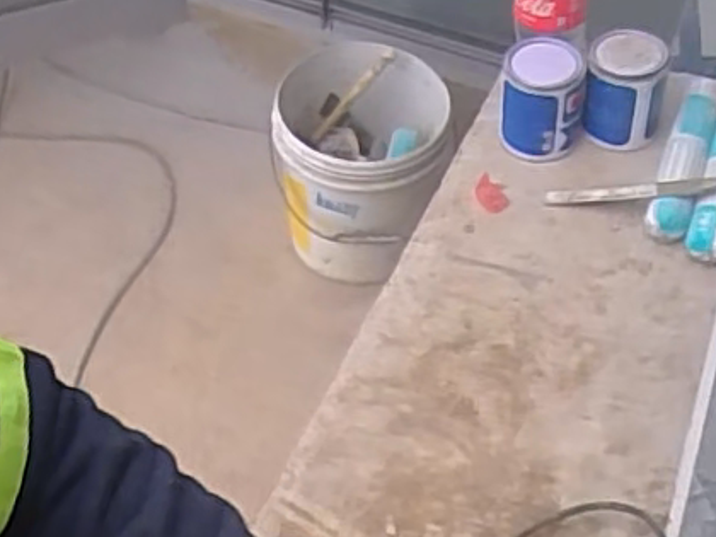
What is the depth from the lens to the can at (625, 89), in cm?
120.1
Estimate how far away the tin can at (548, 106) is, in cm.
120.5
